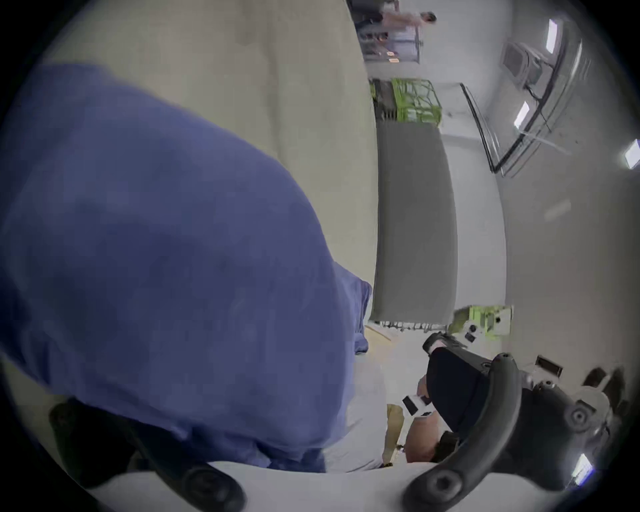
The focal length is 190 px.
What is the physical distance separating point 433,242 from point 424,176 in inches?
17.20

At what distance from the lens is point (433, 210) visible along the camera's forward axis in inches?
39.02

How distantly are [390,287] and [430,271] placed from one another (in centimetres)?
25.1

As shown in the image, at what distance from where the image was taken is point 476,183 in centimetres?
510.4

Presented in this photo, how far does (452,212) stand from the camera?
949 millimetres

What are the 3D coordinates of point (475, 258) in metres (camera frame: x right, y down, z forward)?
(4.783, 0.046, 4.578)

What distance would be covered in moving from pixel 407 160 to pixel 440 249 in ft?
2.067

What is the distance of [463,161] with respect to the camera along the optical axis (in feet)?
17.625

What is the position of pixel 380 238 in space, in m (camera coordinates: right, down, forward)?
(0.352, -0.106, 1.072)

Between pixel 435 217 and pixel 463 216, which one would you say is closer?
pixel 435 217

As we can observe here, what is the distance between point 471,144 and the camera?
5.162 m

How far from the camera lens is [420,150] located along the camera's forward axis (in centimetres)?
106.2

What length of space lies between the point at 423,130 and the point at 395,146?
0.964 feet

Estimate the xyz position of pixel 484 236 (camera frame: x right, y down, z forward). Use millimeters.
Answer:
(5318, -663, 4600)

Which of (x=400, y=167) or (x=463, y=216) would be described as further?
(x=463, y=216)

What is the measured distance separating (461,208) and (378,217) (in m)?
6.138

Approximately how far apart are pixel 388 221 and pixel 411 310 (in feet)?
1.755

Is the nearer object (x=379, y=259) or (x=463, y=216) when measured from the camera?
(x=379, y=259)

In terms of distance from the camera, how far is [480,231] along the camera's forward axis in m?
4.728

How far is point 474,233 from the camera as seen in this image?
4.763 m

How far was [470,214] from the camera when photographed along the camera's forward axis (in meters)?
4.971
